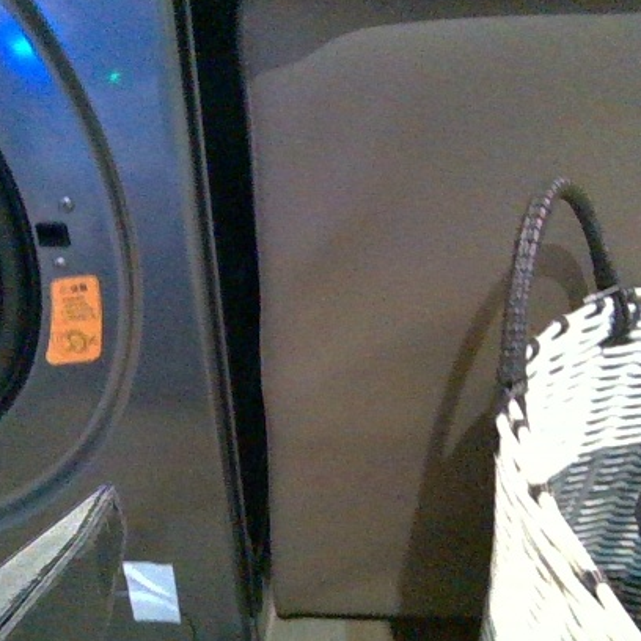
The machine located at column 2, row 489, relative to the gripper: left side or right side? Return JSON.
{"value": "left"}

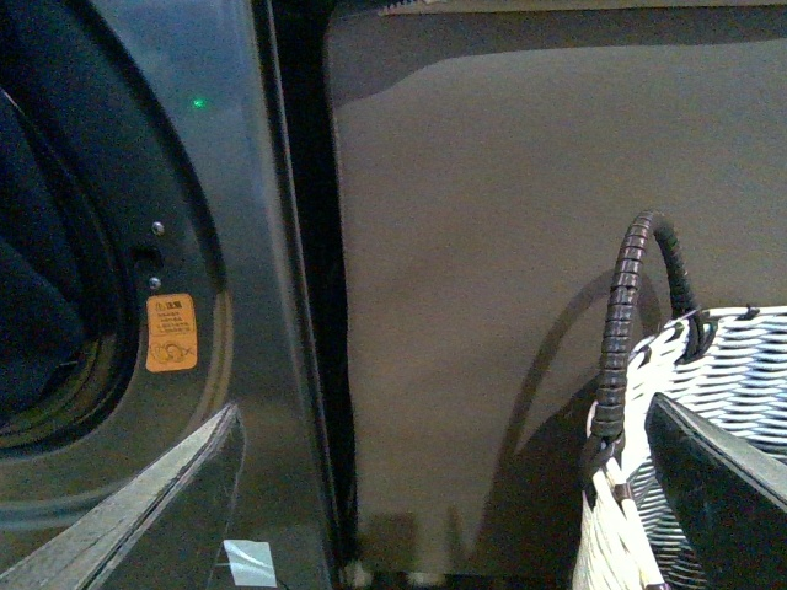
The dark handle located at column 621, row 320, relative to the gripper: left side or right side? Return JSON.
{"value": "right"}

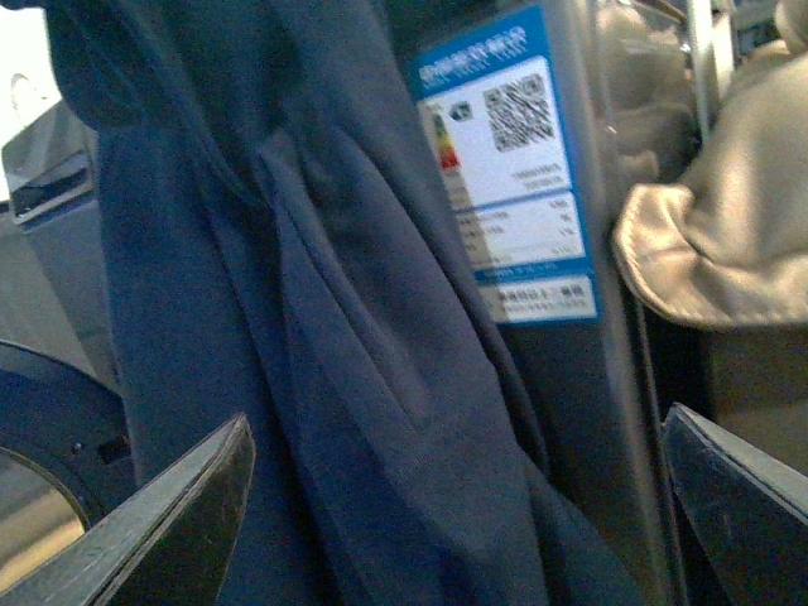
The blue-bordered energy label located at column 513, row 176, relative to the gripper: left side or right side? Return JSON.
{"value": "right"}

